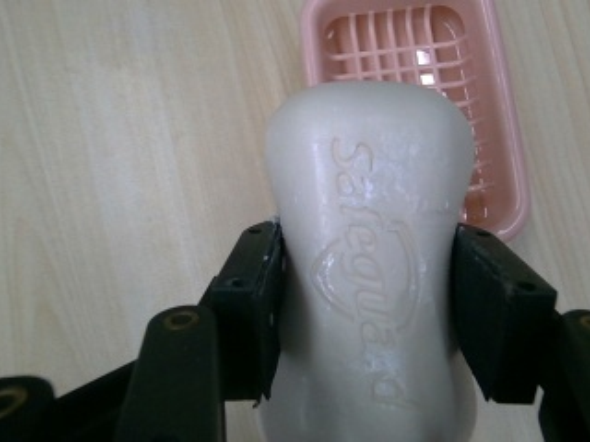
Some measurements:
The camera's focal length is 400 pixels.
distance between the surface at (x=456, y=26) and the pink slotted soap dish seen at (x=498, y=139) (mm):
56
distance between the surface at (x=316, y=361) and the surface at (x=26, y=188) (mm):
192
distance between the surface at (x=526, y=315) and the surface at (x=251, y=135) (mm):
159
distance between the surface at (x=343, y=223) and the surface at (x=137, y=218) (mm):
152
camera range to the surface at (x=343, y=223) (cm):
7.3
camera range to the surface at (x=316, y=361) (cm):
7.2
